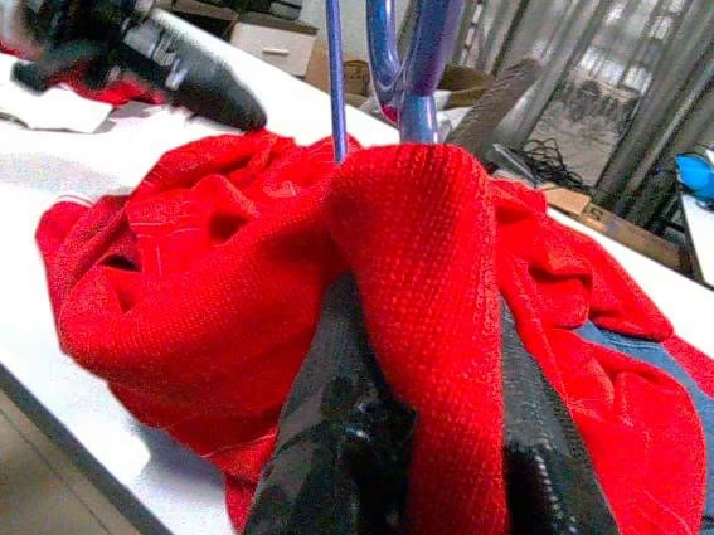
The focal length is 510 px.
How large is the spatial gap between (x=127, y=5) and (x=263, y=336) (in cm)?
22.0

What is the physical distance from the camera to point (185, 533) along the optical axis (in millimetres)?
202

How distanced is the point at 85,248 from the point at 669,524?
0.296 m

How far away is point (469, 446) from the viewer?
5.4cm

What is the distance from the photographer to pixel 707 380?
0.416m

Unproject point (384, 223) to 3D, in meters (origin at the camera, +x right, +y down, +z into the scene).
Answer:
(0.003, -0.005, 0.062)

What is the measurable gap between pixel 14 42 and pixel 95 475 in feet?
0.686

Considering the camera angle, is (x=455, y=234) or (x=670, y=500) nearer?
(x=455, y=234)

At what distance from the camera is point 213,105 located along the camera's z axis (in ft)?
0.859

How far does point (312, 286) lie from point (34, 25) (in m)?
0.244

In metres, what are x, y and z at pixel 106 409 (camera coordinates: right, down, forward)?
(-0.116, 0.066, 0.238)

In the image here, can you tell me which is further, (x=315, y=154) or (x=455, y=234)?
(x=315, y=154)

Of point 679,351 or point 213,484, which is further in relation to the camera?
point 679,351

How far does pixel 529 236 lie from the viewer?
0.294 metres

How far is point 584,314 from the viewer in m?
0.291

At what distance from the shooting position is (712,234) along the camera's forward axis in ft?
3.268

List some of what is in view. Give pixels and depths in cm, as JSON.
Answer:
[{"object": "red garment", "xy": [428, 314], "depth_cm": 5.8}]

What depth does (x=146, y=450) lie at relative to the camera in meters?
0.227
